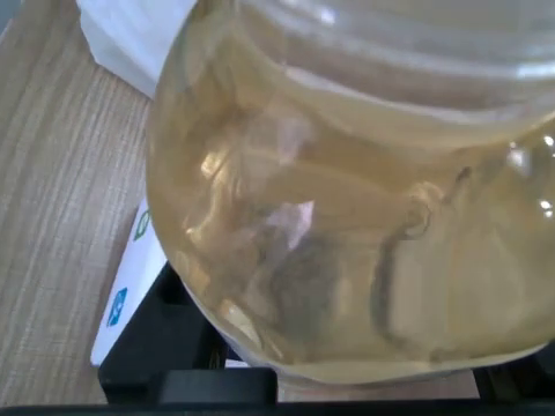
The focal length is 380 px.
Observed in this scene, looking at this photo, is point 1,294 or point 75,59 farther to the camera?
point 75,59

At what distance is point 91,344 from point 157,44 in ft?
0.55

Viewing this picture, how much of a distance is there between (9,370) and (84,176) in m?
0.09

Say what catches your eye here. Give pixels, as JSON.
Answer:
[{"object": "scanner", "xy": [132, 303]}, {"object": "bottle", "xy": [397, 198]}]

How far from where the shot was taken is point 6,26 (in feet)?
0.70

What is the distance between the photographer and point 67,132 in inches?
8.08

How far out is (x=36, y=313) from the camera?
0.547 ft

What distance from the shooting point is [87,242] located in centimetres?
19.0

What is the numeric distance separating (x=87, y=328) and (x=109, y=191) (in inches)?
2.78

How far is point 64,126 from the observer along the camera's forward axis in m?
0.20

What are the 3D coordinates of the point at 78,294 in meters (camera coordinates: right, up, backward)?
(-0.091, -0.039, -0.178)

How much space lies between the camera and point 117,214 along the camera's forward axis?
20.3 centimetres

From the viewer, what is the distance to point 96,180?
204mm

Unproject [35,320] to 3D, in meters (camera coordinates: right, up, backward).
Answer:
(-0.102, -0.048, -0.166)

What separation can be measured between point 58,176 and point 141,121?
62mm

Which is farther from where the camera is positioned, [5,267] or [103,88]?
[103,88]

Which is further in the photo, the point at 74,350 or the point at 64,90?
the point at 64,90

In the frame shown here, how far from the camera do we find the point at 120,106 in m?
0.23
